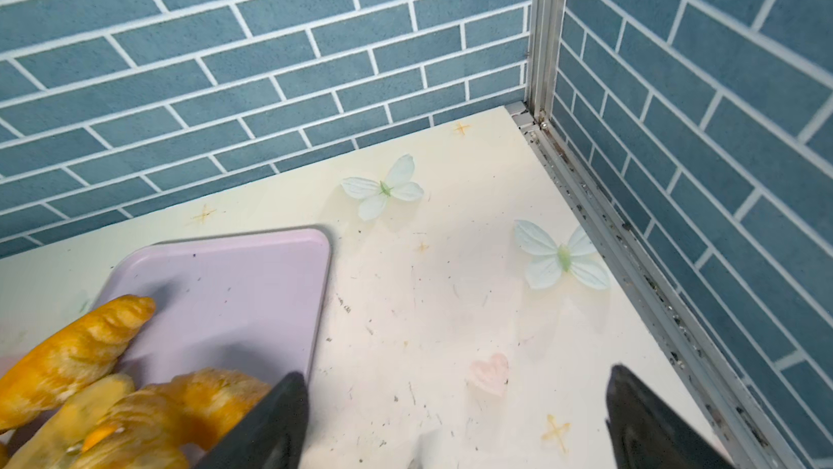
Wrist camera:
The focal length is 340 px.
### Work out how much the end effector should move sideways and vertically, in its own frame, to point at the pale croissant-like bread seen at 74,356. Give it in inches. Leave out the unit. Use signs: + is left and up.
+13.4, -7.0

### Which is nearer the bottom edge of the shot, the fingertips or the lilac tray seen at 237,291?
the fingertips

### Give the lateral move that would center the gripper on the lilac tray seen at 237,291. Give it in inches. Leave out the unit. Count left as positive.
+9.5

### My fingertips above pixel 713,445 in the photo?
yes

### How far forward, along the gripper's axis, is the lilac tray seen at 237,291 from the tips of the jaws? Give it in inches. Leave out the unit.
9.6

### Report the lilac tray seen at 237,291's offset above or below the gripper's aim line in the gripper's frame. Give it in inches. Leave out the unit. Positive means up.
-7.4

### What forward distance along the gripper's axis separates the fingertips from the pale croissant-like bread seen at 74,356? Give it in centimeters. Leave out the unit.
15.6

